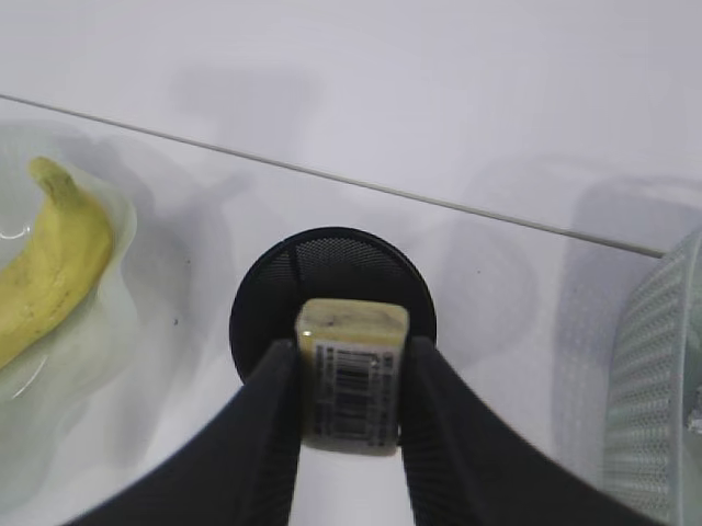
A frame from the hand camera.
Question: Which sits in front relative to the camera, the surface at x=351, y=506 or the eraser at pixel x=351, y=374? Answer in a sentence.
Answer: The eraser at pixel x=351, y=374 sits closer.

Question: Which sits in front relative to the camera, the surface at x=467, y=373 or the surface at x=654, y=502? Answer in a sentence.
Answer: The surface at x=654, y=502 sits closer.

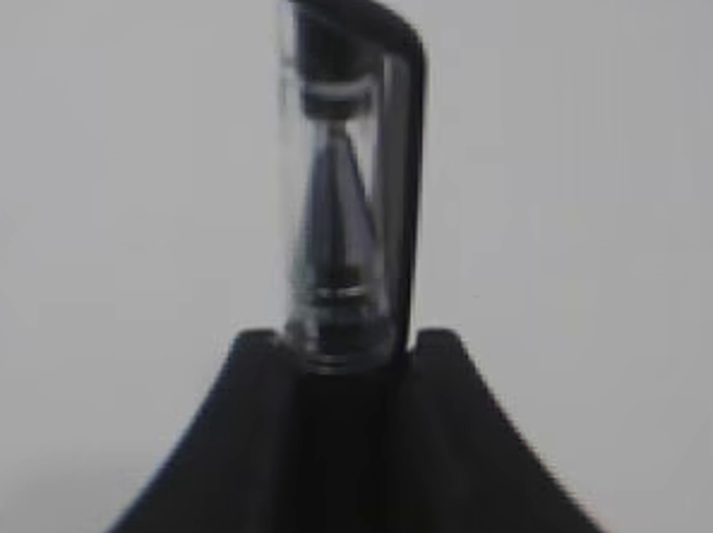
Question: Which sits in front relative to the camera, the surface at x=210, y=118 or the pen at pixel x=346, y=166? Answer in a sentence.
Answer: The pen at pixel x=346, y=166 sits closer.

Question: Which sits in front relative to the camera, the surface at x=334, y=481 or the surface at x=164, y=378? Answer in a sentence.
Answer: The surface at x=334, y=481 sits closer.

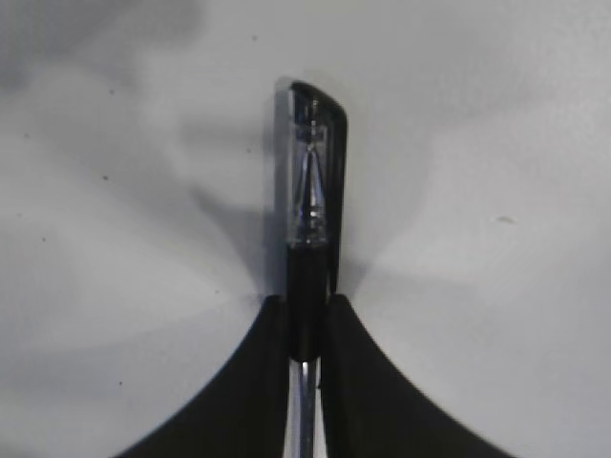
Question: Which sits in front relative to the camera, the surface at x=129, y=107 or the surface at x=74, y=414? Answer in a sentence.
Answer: The surface at x=129, y=107 sits closer.

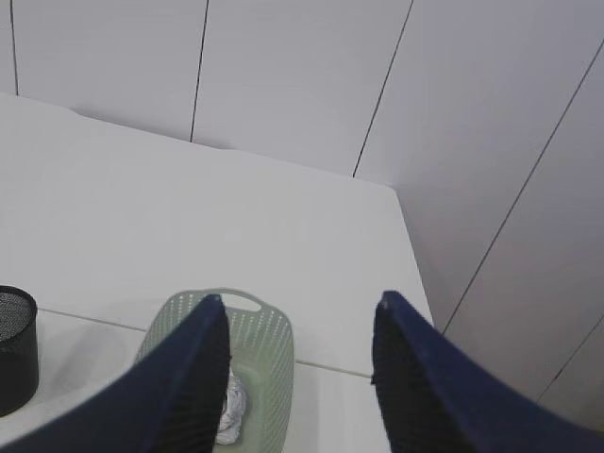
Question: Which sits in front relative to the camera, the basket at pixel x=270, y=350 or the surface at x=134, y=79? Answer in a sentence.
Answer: The basket at pixel x=270, y=350 sits closer.

